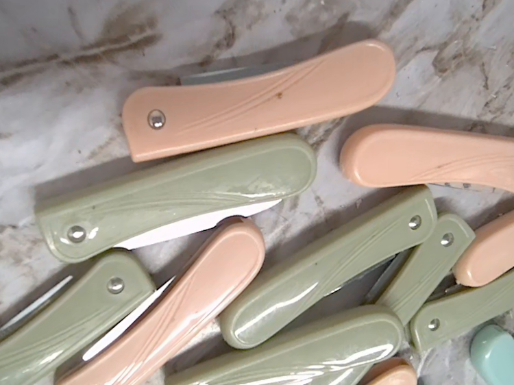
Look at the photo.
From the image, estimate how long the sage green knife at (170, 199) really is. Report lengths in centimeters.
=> about 9.6 cm
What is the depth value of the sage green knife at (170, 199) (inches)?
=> about 6.2 in
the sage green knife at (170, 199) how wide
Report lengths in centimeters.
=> about 2.6 cm
